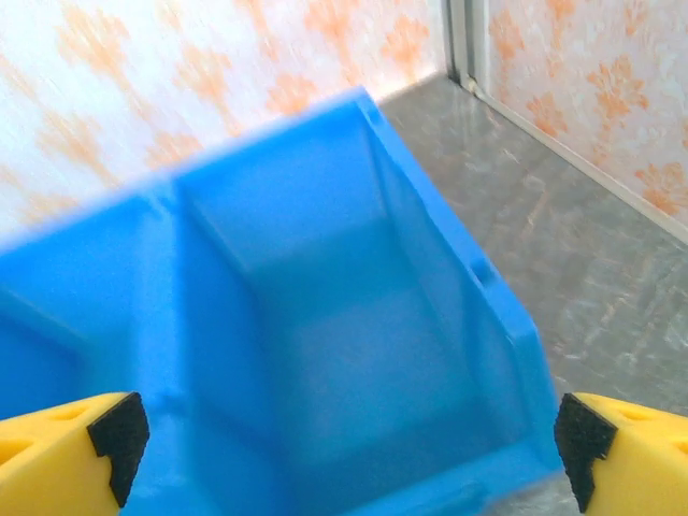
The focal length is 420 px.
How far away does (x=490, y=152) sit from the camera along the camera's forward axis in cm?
38.6

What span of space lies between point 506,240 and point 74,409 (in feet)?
0.973

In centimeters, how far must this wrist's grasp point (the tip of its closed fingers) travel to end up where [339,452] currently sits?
18.0

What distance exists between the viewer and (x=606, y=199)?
0.319 metres

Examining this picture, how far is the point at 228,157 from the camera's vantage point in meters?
0.282

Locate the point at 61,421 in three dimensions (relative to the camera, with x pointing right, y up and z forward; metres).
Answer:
(-0.052, -0.030, 0.075)

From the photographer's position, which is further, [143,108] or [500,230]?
[143,108]

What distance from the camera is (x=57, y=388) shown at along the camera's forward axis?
307 millimetres

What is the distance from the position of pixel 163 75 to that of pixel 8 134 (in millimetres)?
151

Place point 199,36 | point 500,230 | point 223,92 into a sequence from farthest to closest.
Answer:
1. point 223,92
2. point 199,36
3. point 500,230

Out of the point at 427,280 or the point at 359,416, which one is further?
the point at 427,280

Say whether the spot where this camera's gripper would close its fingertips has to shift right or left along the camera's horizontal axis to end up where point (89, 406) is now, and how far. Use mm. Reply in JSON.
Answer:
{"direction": "left", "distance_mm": 51}

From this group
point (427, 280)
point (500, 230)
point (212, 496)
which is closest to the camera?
point (212, 496)

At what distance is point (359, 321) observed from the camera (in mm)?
304

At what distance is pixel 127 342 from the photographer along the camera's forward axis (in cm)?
35.1

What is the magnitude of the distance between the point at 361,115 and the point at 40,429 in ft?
0.822

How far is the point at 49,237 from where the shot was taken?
283 millimetres

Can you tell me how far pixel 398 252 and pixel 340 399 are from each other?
0.121 metres

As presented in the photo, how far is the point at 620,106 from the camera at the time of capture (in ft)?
1.121

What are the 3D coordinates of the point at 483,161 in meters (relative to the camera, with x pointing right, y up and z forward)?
(0.122, 0.084, 0.381)

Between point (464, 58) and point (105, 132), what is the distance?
0.397m

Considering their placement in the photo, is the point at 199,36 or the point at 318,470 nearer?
the point at 318,470

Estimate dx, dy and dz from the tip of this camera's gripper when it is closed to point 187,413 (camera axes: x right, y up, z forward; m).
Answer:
(-0.068, -0.032, 0.083)

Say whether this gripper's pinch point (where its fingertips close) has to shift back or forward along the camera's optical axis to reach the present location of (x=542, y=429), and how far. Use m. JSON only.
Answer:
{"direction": "forward", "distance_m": 0.077}

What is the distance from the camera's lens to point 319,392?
27.8 centimetres

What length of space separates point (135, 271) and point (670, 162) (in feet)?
1.379

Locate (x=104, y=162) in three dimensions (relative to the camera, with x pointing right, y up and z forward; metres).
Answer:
(-0.253, 0.095, 0.433)
